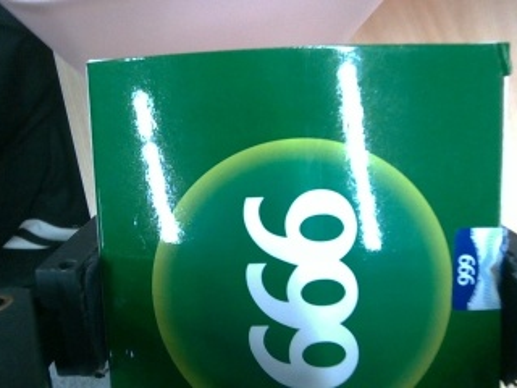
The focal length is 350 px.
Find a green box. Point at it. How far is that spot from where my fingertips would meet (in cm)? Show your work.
Where the fingertips would meet: at (280, 214), depth: about 11.2 cm
Green box: at (298, 162), depth: about 6.5 cm
Forward = object depth - fingertip depth = 6.5 - 11.2 = -4.7 cm
Right of the fingertips: about -0.1 cm
Down from the fingertips: about -1.2 cm
Straight-line distance = sqrt(forward^2 + right^2 + down^2) = sqrt((-4.7)^2 + (-0.1)^2 + (-1.2)^2) = 4.9 cm
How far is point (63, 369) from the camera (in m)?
0.07
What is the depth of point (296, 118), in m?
0.06
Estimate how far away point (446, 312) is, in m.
0.07
